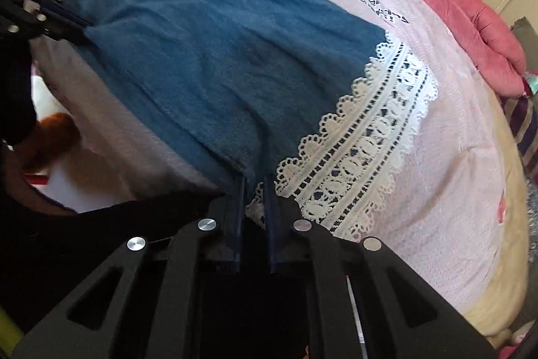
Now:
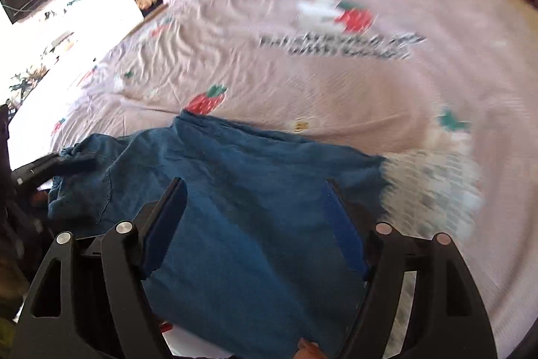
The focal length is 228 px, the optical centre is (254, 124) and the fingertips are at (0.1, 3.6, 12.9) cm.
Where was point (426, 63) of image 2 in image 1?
[403, 33]
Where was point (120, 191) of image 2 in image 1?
out of view
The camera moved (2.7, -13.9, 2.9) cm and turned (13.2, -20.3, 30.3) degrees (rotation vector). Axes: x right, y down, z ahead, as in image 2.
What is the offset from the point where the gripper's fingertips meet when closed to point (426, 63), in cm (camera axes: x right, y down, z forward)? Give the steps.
Same point in image 1: (403, 33)
Lens distortion: too large to triangulate
Depth by eye: about 20.9 cm
Right of the camera: about 20.7 cm
Down from the camera: about -7.3 cm
Offset = (right, down, depth) - fingertips = (20.7, -7.3, 20.9) - (0.1, 3.6, 12.9) = (20.6, -10.9, 8.0) cm
Between the fingers? no
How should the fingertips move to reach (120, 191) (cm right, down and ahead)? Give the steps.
Same point in image 1: out of view, so can't triangulate
Depth by eye: about 23.9 cm
Right of the camera: about -16.5 cm
Down from the camera: about 8.3 cm
Offset = (right, down, depth) - fingertips = (-16.5, 8.3, 23.9) - (0.1, 3.6, 12.9) = (-16.6, 4.7, 11.0) cm
Between the fingers? no
